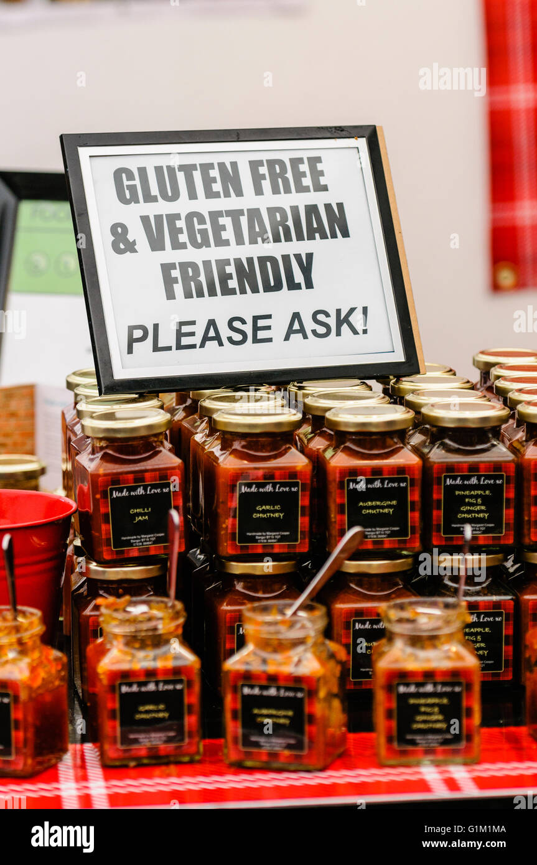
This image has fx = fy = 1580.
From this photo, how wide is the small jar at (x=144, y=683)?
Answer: 6.8 centimeters
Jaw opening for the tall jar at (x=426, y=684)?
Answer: 6.4 centimeters
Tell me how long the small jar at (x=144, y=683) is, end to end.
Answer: 10.0 centimeters
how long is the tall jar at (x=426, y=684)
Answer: 10.0 centimeters
